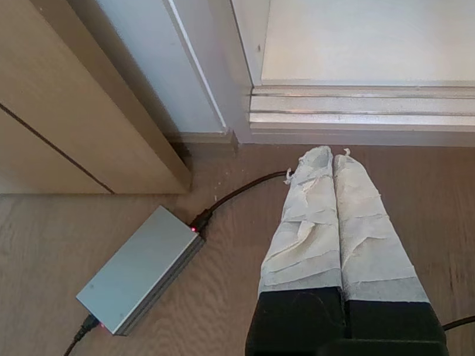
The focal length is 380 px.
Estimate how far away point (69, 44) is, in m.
0.389
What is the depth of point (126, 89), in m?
0.508
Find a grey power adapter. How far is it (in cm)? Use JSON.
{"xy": [143, 269], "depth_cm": 67.0}
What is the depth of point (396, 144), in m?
0.803
